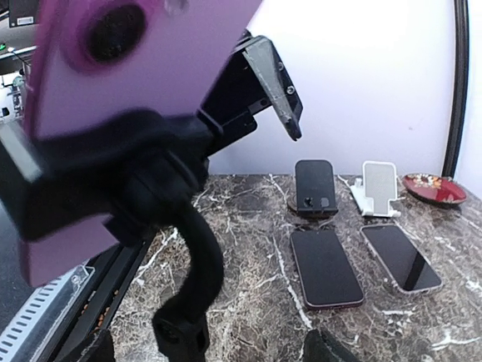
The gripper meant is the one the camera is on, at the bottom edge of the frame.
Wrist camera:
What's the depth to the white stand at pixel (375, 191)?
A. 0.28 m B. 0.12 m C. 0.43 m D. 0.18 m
C
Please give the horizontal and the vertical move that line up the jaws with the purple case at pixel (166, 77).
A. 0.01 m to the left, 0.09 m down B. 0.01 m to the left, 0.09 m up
B
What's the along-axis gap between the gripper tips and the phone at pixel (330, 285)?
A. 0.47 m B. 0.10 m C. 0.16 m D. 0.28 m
C
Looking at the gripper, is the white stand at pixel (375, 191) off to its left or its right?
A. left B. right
B
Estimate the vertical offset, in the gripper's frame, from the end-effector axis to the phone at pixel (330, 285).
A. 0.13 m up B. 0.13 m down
B
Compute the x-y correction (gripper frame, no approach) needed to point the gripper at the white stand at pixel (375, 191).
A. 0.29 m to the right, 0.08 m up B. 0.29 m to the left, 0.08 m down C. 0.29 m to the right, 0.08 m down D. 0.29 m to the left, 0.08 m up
C
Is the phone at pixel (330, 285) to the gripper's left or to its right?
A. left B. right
B
